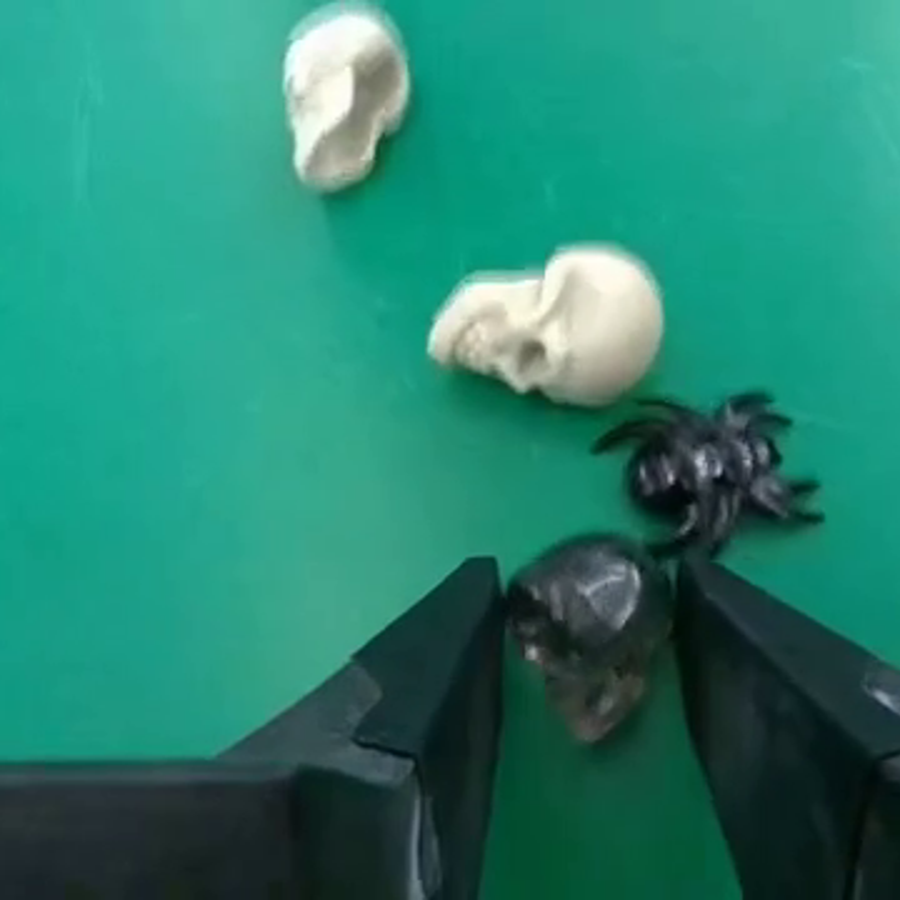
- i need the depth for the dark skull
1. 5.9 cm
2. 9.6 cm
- 2. 9.6 cm
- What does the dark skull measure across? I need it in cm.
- 2.0 cm
